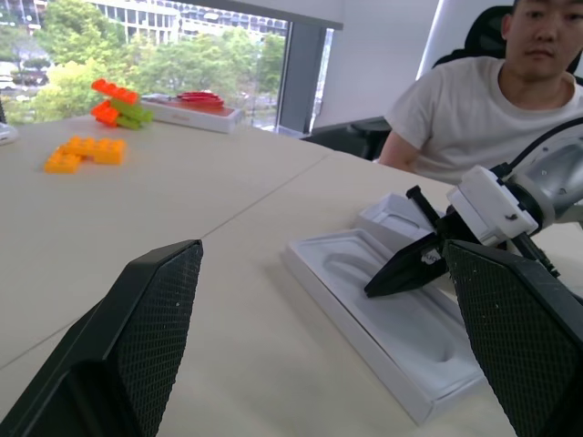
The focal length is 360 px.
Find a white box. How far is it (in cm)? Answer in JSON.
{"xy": [410, 336], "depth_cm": 26.5}
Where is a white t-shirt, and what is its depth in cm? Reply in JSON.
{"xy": [456, 116], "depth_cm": 86.8}
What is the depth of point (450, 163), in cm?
90.5
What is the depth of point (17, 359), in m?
0.20
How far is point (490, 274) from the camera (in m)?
0.08
